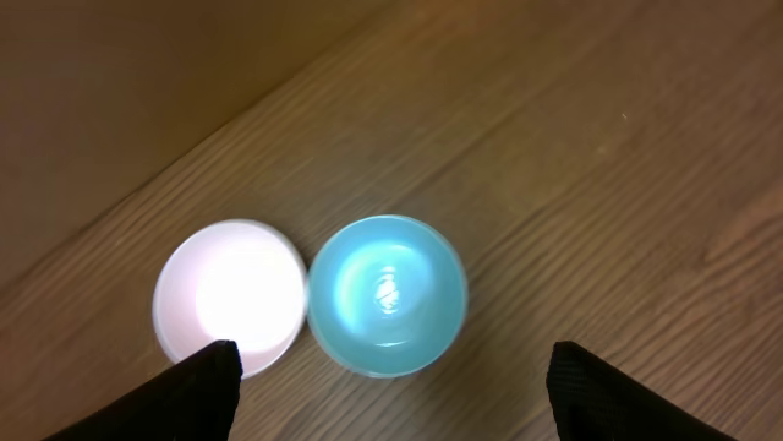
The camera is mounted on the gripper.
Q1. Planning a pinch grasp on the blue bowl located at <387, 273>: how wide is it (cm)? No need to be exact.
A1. Roughly 13 cm.

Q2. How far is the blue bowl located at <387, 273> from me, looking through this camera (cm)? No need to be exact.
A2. Roughly 35 cm.

